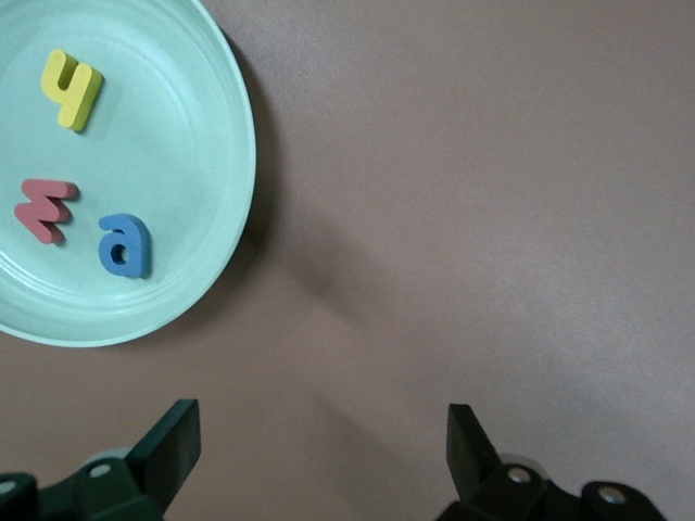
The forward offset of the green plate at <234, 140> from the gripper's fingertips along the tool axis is 6 centimetres.
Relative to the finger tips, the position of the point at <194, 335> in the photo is higher.
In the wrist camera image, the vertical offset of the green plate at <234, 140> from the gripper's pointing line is 12 centimetres up.
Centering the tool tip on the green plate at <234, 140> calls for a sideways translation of 5 centimetres left.
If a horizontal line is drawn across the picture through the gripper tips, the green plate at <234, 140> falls above it.
